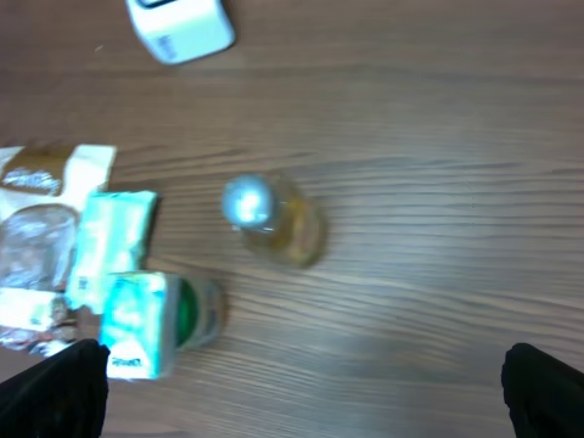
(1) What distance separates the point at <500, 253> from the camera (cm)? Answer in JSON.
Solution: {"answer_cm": 34.0}
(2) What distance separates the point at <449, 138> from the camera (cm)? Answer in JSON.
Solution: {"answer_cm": 37.0}
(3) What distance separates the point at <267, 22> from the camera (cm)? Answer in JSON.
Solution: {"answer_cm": 44.3}
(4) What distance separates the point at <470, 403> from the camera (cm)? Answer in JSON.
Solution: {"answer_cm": 32.5}
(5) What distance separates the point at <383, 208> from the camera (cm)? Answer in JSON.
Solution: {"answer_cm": 37.3}
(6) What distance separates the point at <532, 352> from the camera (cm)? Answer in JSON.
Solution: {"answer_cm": 8.3}
